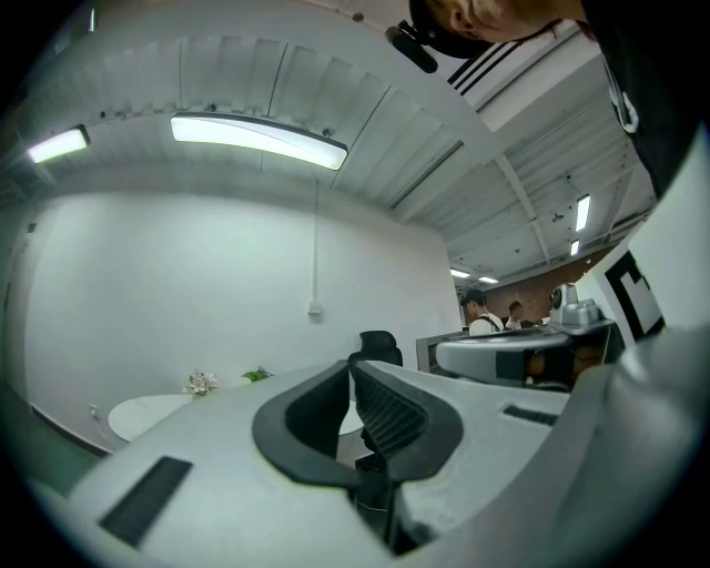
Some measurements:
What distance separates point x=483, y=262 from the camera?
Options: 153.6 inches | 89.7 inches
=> 153.6 inches
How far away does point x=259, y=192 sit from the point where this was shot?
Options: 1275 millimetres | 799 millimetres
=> 1275 millimetres
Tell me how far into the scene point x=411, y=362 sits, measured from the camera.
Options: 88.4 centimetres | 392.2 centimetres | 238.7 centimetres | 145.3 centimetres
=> 145.3 centimetres
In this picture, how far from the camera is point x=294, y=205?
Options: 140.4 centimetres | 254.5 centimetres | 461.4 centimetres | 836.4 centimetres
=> 140.4 centimetres
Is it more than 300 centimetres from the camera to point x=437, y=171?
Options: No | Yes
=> No
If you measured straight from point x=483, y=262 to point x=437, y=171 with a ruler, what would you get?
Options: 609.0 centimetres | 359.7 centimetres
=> 359.7 centimetres
